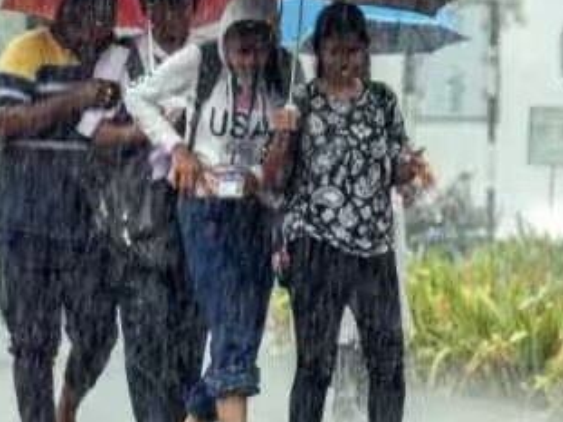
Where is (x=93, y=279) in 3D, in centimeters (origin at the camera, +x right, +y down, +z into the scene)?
(-61, 22, 1164)

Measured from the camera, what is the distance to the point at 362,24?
1097cm

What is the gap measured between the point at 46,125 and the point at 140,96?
1.51 feet

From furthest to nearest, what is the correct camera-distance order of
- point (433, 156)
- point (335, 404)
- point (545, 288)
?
point (433, 156) → point (545, 288) → point (335, 404)

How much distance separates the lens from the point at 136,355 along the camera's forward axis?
1148cm

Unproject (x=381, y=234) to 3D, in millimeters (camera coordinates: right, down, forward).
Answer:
(305, 72, 10961)

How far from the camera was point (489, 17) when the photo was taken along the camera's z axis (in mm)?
24026

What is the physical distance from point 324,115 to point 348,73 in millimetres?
152

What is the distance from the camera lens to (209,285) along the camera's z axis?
10999 millimetres

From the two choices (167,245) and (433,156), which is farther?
(433,156)

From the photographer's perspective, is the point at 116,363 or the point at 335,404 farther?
the point at 116,363

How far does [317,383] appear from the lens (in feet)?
36.7

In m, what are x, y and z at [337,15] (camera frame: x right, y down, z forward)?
(0.17, -0.60, 10.97)

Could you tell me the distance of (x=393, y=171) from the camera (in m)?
11.0

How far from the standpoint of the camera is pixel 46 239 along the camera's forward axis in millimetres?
11520

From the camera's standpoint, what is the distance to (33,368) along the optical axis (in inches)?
455

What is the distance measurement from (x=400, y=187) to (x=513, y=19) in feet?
138

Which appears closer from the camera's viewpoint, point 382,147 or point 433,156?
point 382,147

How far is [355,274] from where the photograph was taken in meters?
11.0

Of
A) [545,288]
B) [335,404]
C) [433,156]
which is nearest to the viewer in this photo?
[335,404]

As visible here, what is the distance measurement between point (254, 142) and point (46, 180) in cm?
87

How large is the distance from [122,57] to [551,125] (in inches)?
785

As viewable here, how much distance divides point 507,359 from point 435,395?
554mm
